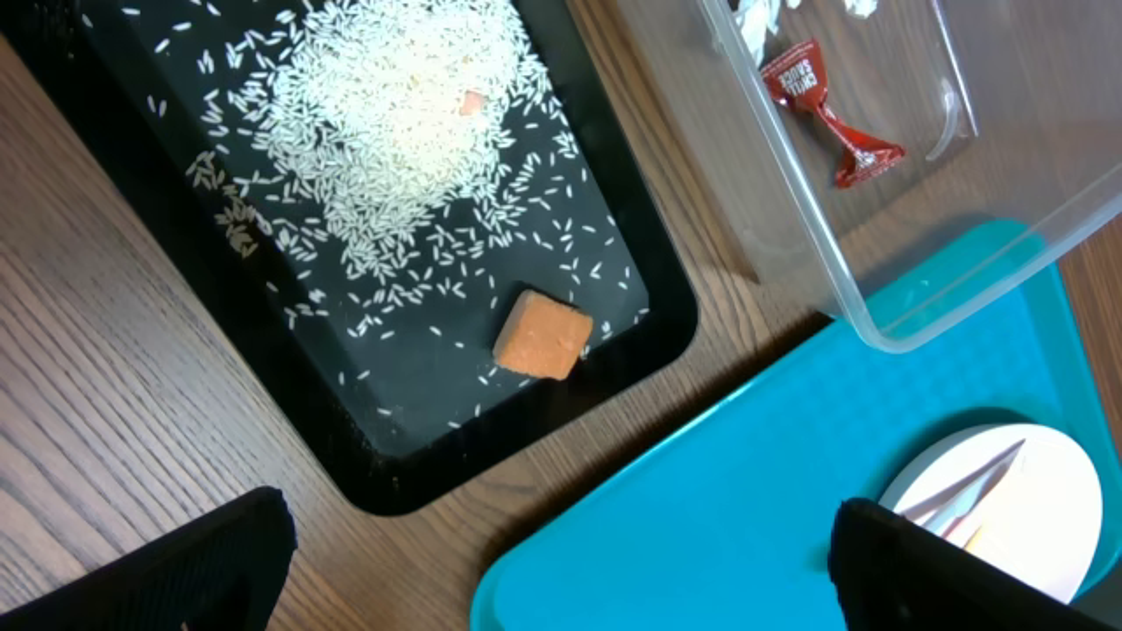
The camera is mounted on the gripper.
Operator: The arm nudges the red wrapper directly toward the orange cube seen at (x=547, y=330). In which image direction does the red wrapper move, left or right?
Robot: left
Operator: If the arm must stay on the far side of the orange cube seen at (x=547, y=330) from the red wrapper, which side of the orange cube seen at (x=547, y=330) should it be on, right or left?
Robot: left
